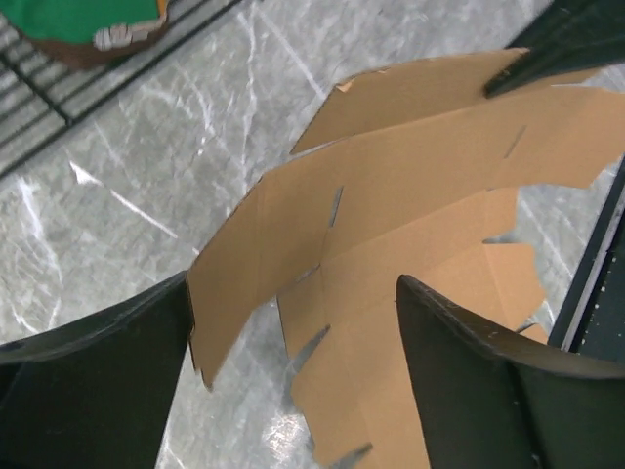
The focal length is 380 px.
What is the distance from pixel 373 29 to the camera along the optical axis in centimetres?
38.5

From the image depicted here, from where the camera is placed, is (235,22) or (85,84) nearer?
(85,84)

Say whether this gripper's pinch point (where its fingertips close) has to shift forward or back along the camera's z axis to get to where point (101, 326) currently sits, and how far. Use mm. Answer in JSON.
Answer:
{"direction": "back", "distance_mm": 59}

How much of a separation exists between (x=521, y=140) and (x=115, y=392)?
28.0 centimetres

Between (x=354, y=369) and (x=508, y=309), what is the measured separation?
16.0cm

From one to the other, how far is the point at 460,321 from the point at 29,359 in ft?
0.30

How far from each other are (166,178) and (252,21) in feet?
0.57

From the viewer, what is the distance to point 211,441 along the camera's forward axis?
27.8cm

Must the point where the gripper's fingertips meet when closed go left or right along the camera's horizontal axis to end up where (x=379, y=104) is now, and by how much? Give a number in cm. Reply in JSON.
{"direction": "right", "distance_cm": 3.2}

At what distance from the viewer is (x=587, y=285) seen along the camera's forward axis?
0.39m

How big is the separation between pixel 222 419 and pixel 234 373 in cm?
3.4

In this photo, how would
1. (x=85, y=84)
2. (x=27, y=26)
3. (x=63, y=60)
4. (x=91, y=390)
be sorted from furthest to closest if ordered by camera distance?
(x=85, y=84) > (x=63, y=60) > (x=27, y=26) > (x=91, y=390)

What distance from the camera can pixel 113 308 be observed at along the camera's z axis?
103 millimetres

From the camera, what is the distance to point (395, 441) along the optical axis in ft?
0.97

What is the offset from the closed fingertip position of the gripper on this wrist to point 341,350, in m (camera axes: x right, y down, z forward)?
(0.029, 0.068, 0.141)

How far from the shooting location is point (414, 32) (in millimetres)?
397

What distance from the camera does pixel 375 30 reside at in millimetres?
385

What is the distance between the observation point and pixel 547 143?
285mm

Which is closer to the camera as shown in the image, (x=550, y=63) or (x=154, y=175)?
(x=550, y=63)

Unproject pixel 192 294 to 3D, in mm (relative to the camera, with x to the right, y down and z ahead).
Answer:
(-42, 21, 136)

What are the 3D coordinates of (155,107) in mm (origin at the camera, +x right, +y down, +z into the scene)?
(-129, -107, 316)

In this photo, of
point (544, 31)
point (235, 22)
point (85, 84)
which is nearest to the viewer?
point (544, 31)

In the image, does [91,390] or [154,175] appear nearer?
[91,390]

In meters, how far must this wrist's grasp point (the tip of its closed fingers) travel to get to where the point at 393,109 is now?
0.08

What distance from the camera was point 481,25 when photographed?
422 millimetres

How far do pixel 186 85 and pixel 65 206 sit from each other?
0.454 feet

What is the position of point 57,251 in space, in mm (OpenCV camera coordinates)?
(-187, 11, 278)
